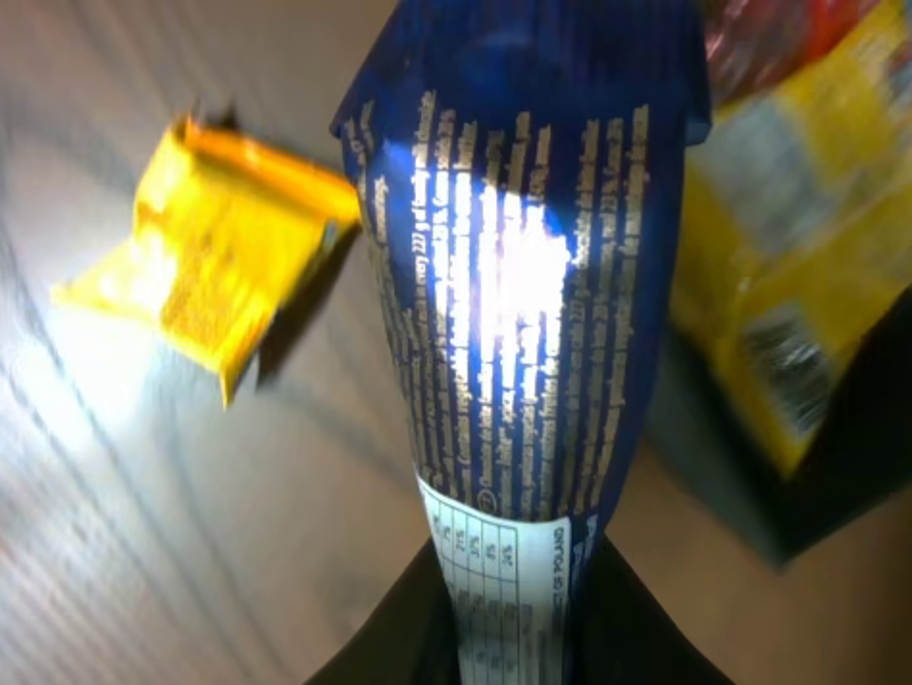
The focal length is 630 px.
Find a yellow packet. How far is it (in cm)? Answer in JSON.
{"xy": [243, 212], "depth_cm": 18.4}
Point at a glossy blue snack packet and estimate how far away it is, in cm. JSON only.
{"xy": [522, 116], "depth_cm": 4.8}
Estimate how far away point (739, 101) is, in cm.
17.8
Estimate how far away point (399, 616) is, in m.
0.067
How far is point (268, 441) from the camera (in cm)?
21.7
